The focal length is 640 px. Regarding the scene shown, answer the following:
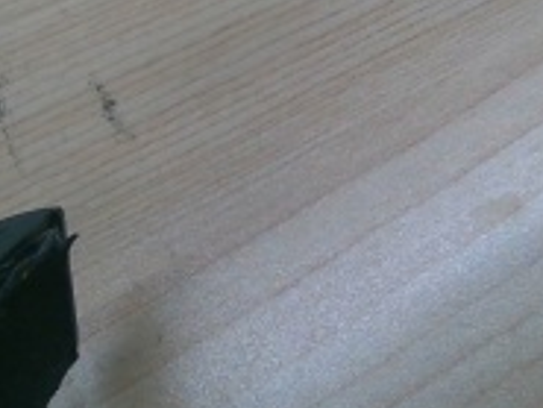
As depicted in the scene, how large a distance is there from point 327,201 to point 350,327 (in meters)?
0.02

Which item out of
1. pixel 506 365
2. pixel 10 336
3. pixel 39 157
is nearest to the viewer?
pixel 10 336

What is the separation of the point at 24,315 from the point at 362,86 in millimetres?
79

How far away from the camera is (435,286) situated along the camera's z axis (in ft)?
0.36

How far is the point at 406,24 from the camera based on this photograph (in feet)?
0.44

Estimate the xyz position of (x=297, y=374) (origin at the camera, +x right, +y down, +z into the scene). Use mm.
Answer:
(4, 28, 106)

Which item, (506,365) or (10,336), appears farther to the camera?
(506,365)

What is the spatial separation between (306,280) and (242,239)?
14 millimetres

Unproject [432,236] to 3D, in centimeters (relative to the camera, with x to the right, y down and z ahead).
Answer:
(2.9, 0.6, 11.4)

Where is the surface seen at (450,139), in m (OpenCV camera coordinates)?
(0.034, -0.012, 0.121)

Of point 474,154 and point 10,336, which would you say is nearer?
point 10,336

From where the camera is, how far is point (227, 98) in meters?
0.13

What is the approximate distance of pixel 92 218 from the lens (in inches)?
4.80

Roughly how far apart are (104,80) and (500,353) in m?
0.09

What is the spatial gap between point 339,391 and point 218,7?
85mm

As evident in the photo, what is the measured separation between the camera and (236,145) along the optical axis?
12.5cm

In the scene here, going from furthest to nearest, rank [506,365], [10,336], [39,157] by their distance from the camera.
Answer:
[39,157]
[506,365]
[10,336]

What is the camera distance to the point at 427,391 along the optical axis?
10.3 cm

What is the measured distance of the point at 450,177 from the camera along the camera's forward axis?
118mm

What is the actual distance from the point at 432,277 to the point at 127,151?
0.06 meters

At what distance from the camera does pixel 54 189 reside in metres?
0.13

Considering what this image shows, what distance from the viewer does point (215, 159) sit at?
0.12 meters

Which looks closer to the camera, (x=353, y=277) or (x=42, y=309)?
(x=42, y=309)
